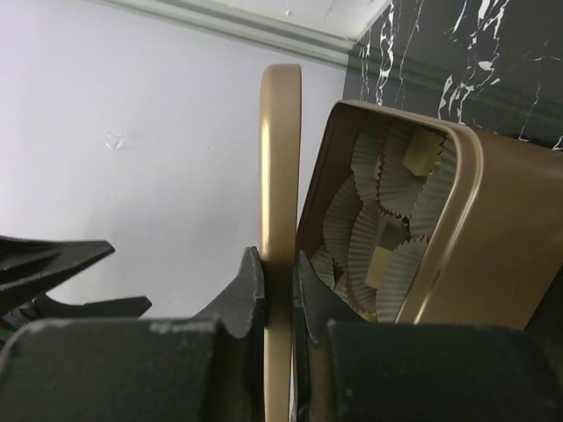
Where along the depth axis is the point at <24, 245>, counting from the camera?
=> The distance from the camera to the point at <24, 245> is 259 mm.
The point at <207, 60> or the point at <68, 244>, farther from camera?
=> Between the point at <207, 60> and the point at <68, 244>, the one lying at greater depth is the point at <207, 60>.
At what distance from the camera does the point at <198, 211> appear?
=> The distance from the camera to the point at <198, 211> is 464 mm.
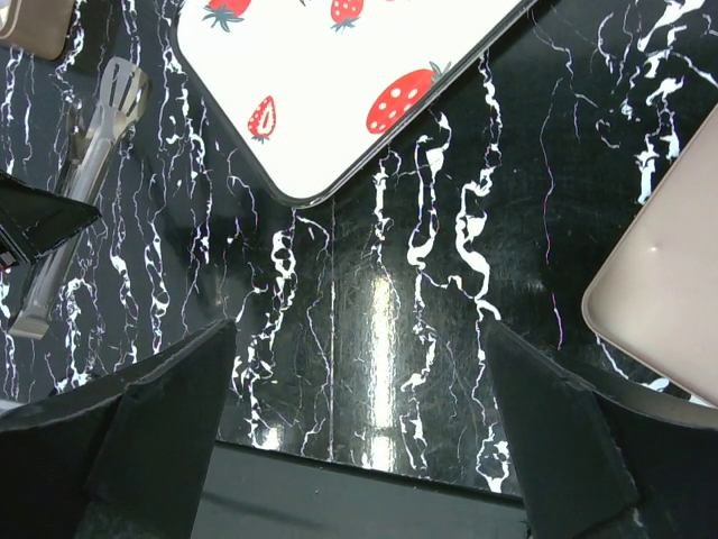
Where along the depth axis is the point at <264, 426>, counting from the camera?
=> The distance from the camera to the point at <264, 426> is 409 mm.
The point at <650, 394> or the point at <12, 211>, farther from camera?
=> Between the point at <650, 394> and the point at <12, 211>, the one lying at greater depth is the point at <12, 211>.
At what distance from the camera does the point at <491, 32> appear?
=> The distance from the camera to the point at <491, 32> is 318 mm.
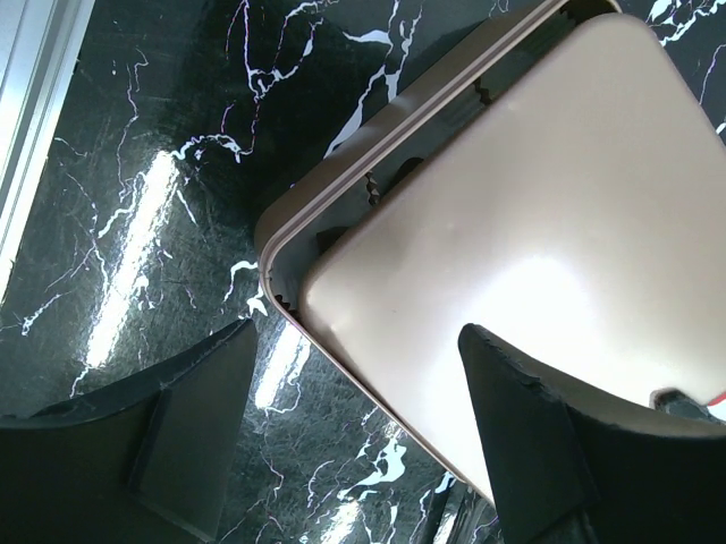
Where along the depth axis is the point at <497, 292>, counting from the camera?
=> The distance from the camera to the point at <497, 292> is 193 mm.
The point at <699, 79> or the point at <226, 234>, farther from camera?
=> Between the point at <699, 79> and the point at <226, 234>, the one lying at greater depth is the point at <699, 79>.
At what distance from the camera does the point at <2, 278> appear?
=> The distance from the camera to the point at <2, 278> is 201 mm.
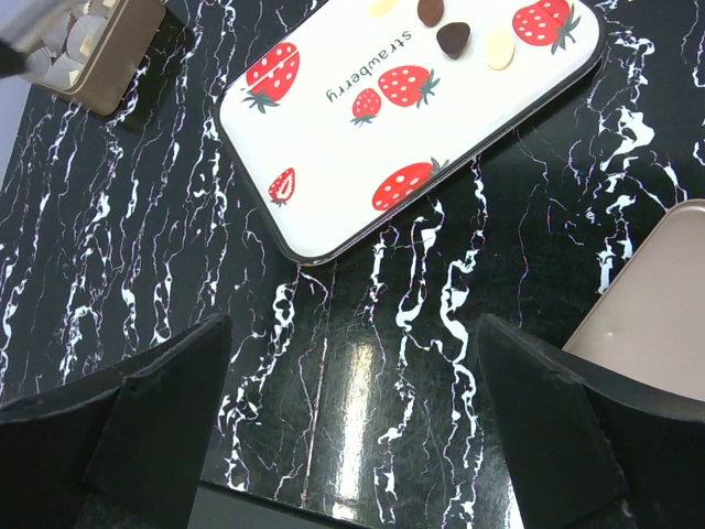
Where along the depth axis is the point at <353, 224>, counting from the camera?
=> The distance from the camera to the point at <353, 224> is 420 mm.
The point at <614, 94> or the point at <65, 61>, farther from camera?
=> Between the point at <614, 94> and the point at <65, 61>, the one lying at greater depth is the point at <65, 61>.
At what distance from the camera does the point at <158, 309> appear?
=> The distance from the camera to the point at <158, 309> is 497 mm.
